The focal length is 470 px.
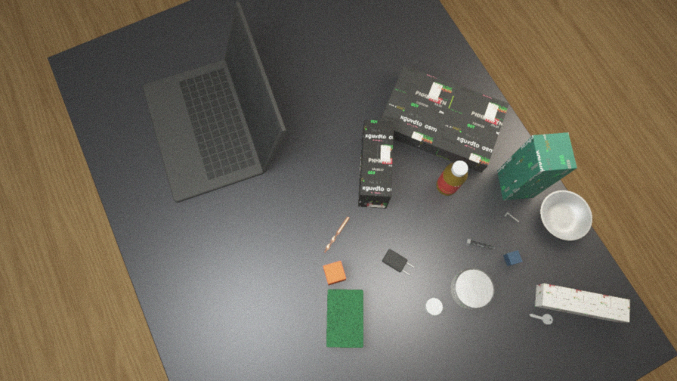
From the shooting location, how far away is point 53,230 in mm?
1782

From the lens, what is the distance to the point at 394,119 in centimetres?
106.6

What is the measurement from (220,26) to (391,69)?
0.448 m

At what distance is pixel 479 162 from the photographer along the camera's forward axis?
1.037 meters

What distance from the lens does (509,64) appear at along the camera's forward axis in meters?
2.005

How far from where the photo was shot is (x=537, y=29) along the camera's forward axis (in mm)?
2057

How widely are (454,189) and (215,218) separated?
52.9cm

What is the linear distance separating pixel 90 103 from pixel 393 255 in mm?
801

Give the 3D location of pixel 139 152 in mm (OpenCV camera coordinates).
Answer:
(-461, -88, 1088)

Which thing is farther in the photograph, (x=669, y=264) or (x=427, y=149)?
(x=669, y=264)

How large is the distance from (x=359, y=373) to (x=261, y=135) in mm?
538

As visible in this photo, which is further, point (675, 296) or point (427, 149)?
point (675, 296)

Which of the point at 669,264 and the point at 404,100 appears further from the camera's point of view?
the point at 669,264

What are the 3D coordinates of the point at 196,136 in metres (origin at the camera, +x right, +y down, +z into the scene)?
(-0.330, -0.125, 1.087)

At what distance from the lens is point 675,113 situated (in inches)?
76.52

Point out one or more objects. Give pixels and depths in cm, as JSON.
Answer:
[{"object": "bolt", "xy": [478, 244], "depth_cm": 101.9}, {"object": "laptop", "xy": [216, 119], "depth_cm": 109.9}, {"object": "can", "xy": [472, 289], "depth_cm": 96.8}, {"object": "cube", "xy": [334, 273], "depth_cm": 97.2}]

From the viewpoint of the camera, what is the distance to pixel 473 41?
2.037m

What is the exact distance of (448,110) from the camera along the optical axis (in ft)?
3.519
